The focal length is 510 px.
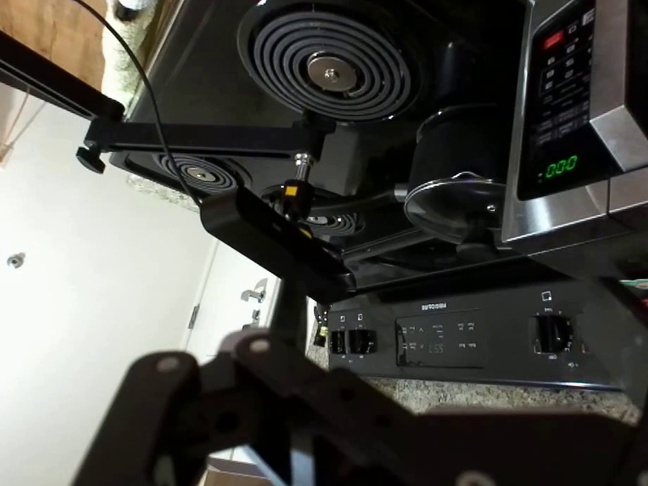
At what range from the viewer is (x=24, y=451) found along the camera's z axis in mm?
2257

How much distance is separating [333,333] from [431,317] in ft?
1.095

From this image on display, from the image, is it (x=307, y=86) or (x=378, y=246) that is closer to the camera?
(x=307, y=86)

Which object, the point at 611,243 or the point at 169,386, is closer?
the point at 169,386

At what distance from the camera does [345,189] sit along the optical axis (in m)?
0.942

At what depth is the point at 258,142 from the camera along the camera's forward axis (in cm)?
47.4

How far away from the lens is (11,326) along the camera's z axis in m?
2.363

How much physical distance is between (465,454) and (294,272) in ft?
1.188

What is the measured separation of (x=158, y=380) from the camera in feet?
0.341

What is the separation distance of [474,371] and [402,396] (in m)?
0.287

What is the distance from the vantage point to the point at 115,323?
2.575 meters

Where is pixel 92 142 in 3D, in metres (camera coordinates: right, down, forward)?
(-0.249, -0.108, 0.572)

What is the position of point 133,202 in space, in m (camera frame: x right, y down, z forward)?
(-1.003, -0.213, 2.784)

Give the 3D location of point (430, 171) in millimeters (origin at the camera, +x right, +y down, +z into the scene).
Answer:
(134, -90, 645)

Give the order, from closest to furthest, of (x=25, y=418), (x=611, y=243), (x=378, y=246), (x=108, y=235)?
(x=611, y=243), (x=378, y=246), (x=25, y=418), (x=108, y=235)

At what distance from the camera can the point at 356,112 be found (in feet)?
2.273

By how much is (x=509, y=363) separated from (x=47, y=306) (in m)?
2.305

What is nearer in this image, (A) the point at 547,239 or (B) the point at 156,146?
(A) the point at 547,239

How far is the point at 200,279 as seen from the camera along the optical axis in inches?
112.27

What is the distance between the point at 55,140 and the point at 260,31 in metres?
2.483

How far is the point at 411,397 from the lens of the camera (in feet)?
3.393

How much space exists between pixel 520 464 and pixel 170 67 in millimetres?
732

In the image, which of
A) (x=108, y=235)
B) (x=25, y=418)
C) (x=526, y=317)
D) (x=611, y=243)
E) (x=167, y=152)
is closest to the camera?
(x=611, y=243)
